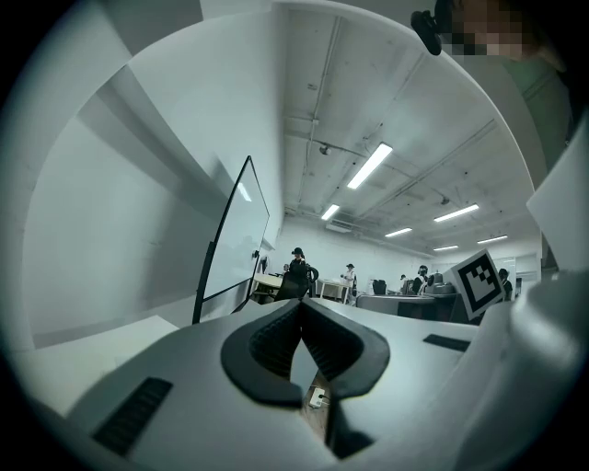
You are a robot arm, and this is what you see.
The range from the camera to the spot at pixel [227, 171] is 84 cm.
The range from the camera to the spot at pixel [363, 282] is 487 cm.
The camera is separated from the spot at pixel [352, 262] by 498 cm.
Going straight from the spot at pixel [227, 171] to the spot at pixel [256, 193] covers 33 cm.
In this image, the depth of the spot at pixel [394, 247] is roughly 515 cm.
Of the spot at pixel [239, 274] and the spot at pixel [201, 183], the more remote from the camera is the spot at pixel [239, 274].
